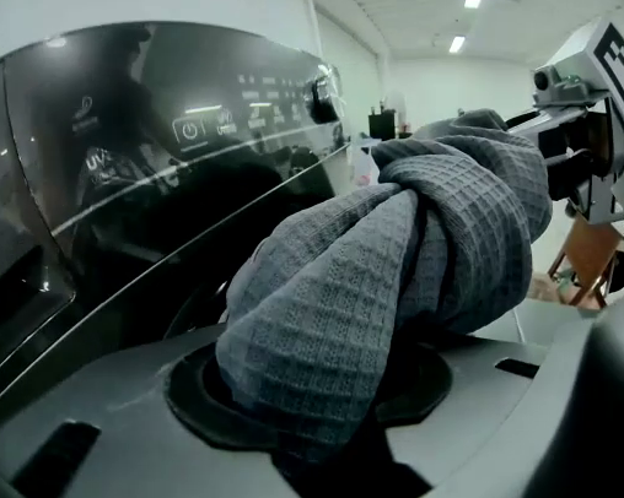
closer to camera (the point at <339, 59> vs the point at <229, 151>) - The point at <229, 151>
the point at <225, 70> depth from viewpoint - 0.081 m
depth to the point at <269, 76> - 0.111 m
nearest to cam (the point at <215, 133>|the point at <335, 139>) - The point at <215, 133>
lens-to-point at <177, 187> distance - 0.084 m
d(the point at <339, 59>, the point at <335, 139>) - 2.887 m
